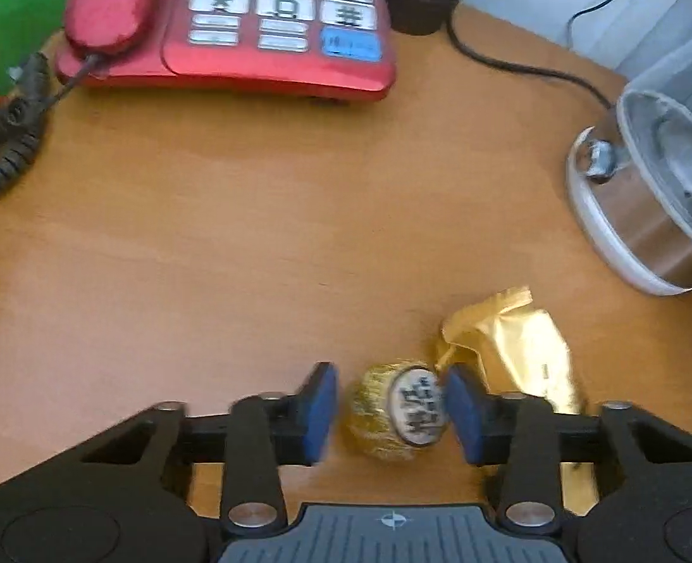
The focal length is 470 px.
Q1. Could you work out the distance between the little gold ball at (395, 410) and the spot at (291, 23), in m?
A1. It's about 0.185 m.

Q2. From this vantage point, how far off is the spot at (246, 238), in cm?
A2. That's 20.1 cm.

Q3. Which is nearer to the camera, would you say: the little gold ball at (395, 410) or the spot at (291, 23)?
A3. The little gold ball at (395, 410) is the nearer one.

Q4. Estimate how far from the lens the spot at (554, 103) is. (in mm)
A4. Roughly 310 mm from the viewpoint.

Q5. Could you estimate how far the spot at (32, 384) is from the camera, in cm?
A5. Close to 15.2 cm.

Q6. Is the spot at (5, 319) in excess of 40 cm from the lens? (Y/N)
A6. N

